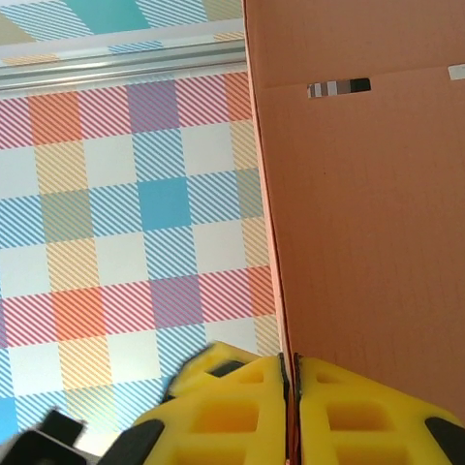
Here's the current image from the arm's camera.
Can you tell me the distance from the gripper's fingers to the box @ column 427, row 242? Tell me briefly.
6.0 cm.

